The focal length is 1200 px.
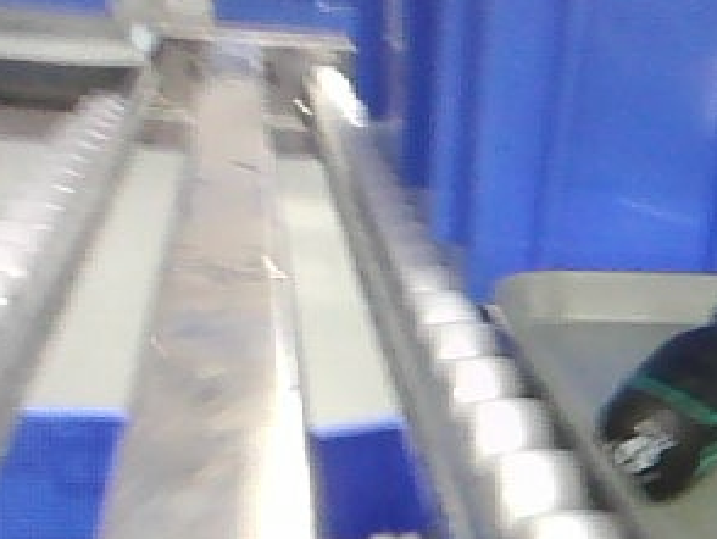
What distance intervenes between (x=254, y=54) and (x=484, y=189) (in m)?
0.648

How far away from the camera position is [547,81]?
404mm

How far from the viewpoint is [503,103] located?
40.8cm

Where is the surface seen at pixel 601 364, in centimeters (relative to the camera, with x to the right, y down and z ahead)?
(7.5, 3.0, 36.8)

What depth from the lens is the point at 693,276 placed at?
41.4 cm

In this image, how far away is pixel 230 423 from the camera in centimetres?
27.4

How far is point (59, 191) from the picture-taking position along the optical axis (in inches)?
22.96

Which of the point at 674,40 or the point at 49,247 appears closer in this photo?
the point at 674,40

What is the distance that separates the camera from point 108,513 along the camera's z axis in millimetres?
240

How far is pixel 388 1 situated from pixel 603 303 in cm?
32.5

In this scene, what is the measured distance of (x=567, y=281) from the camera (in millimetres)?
410

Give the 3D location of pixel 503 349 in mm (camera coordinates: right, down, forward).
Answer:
(49, 27, 398)

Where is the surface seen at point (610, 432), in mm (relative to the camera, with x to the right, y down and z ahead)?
(60, 39, 279)

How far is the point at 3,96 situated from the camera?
0.960m

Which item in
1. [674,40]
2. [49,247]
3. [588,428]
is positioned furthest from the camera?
[49,247]

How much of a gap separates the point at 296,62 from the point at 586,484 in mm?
882

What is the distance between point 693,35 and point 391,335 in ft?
0.506

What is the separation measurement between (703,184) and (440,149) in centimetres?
9.8

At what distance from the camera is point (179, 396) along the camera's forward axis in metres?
0.286

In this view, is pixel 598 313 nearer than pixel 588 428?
No

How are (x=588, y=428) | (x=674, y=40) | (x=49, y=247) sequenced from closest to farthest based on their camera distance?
(x=588, y=428) < (x=674, y=40) < (x=49, y=247)

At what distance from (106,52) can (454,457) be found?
26.13 inches
